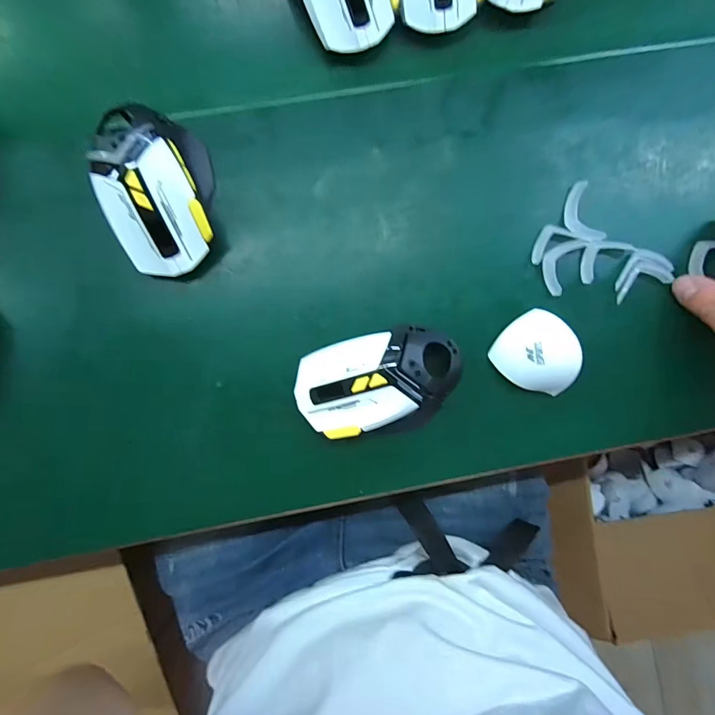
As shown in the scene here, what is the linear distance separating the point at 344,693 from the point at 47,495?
0.26 meters

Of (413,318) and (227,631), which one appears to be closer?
(413,318)

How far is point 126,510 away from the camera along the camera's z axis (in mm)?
318

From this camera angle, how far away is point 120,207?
0.27 meters

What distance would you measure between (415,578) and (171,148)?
36.8 centimetres

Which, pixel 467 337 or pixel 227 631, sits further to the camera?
pixel 227 631

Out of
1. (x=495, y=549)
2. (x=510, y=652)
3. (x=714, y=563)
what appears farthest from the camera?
(x=714, y=563)

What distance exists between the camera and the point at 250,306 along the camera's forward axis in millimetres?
306

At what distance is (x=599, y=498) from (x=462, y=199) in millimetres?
631

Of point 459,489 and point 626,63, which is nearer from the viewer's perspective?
point 626,63

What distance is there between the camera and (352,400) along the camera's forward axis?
27.9 cm

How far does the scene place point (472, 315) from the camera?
31.8 cm

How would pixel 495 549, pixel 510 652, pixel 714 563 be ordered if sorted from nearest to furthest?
pixel 510 652
pixel 495 549
pixel 714 563

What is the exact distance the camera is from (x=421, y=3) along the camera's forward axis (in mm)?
295

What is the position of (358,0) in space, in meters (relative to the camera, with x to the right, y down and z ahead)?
(0.001, -0.248, 0.286)

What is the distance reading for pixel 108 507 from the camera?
0.32m

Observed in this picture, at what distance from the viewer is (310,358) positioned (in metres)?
0.29

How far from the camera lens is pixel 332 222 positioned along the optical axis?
0.31 metres

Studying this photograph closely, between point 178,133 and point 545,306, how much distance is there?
0.962ft

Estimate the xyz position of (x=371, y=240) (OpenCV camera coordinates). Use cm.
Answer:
(1.1, -8.8, 31.0)

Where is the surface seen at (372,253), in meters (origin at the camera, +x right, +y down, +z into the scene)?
(0.012, -0.079, 0.310)

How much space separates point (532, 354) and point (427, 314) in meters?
0.08

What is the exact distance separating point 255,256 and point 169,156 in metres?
0.08
